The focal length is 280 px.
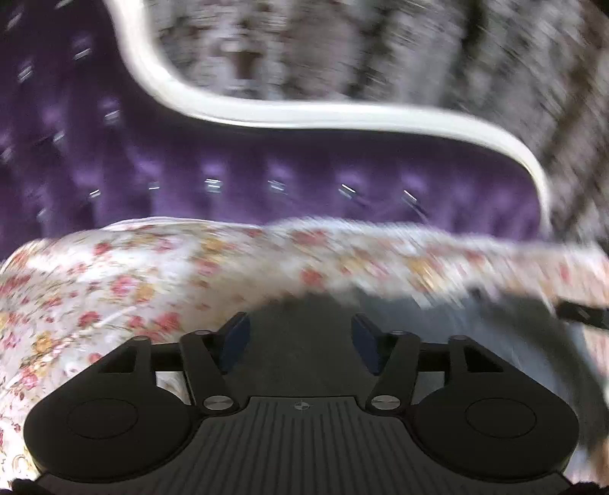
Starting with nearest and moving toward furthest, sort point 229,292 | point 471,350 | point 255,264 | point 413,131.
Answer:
point 471,350, point 229,292, point 255,264, point 413,131

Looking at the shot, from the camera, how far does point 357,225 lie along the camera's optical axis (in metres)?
0.387

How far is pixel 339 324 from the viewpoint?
0.236 metres

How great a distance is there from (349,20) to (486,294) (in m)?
0.395

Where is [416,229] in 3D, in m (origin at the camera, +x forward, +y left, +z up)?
(0.398, -0.172, 0.036)

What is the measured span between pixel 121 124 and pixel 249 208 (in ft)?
0.740

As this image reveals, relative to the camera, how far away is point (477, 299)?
27.7 centimetres

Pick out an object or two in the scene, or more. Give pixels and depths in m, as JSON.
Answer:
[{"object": "purple tufted headboard", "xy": [266, 160], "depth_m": 0.365}, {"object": "floral bedspread", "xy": [113, 281], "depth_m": 0.245}, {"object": "dark grey garment", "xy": [437, 320], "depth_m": 0.250}]

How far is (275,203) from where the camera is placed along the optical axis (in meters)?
0.388

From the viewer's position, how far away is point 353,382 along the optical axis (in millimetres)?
188

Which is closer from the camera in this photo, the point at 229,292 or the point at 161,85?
the point at 229,292

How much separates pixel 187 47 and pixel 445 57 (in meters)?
0.378

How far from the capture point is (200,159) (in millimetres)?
353

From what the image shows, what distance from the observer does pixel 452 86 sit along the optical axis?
0.335 metres

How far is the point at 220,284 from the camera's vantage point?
0.871 ft

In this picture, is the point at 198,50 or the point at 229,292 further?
the point at 198,50

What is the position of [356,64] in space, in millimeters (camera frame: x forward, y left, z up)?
(330, -78, 266)

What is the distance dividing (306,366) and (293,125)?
302 millimetres
